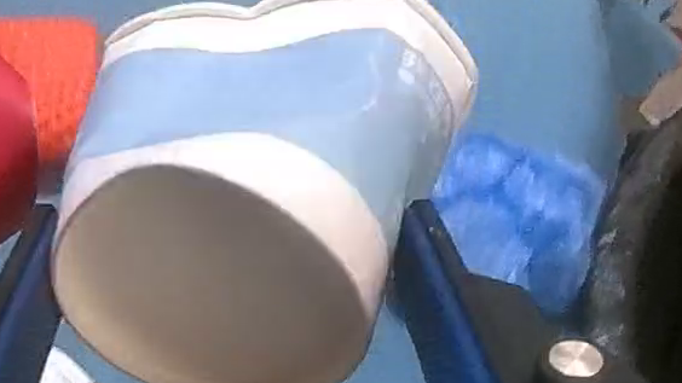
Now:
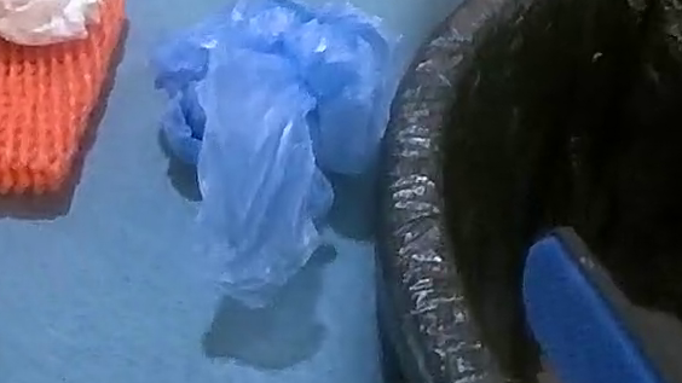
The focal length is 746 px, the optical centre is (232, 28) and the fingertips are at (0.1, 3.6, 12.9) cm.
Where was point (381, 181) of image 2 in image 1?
[582, 324]
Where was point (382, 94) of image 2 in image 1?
[586, 241]
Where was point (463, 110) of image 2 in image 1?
[651, 250]
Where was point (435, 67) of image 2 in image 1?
[630, 210]
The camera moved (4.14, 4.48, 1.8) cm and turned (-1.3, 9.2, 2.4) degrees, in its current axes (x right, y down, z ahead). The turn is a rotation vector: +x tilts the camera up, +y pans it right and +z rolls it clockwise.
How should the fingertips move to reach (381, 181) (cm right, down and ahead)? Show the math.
In image 1: (582, 324)
Lens distortion: too large to triangulate
Depth ≈ 22.3 cm
Right of the camera ≈ 4.6 cm
Down from the camera ≈ 4.7 cm
From the fingertips = (right, down, depth) - fingertips = (4.6, 4.7, 22.3) - (0.1, 3.6, 12.9) = (4.5, 1.1, 9.4) cm
Would the fingertips close on that exact spot? no
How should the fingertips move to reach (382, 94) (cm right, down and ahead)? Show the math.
In image 1: (586, 241)
Lens distortion: too large to triangulate
Depth ≈ 23.8 cm
Right of the camera = (x - centre x) · depth / focal length = (382 - 232) · 23.8 / 746 = 4.8 cm
Down from the camera = (y - centre y) · depth / focal length = (94 - 28) · 23.8 / 746 = 2.1 cm
From the fingertips = (right, down, depth) - fingertips = (4.8, 2.1, 23.8) - (0.1, 3.6, 12.9) = (4.7, -1.5, 10.9) cm
Would the fingertips close on that exact spot? no
